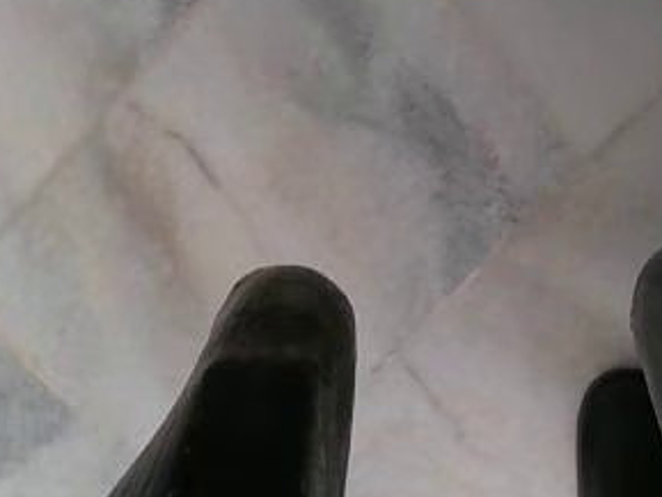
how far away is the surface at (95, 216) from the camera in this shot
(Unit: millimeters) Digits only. 715
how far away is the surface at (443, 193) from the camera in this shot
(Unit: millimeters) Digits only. 665
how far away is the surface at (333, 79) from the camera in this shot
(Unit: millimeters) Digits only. 682
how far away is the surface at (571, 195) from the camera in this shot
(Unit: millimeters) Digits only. 647
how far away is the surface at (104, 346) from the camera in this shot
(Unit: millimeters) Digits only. 713
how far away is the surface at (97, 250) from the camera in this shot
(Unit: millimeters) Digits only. 715
